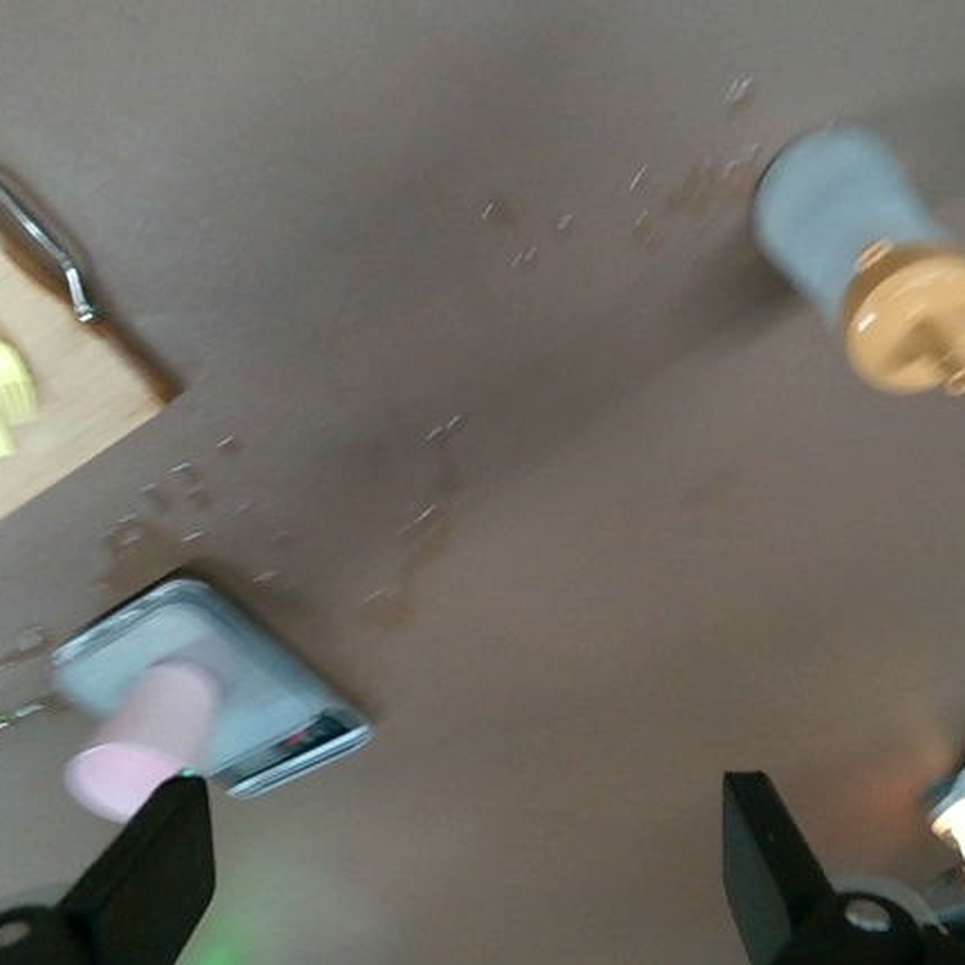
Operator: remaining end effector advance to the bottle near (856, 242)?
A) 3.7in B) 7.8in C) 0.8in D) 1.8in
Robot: B
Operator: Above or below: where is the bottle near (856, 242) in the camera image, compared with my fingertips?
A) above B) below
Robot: A
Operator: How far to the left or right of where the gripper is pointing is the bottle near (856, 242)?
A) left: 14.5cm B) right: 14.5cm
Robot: B
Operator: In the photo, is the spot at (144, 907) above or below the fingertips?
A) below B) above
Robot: A
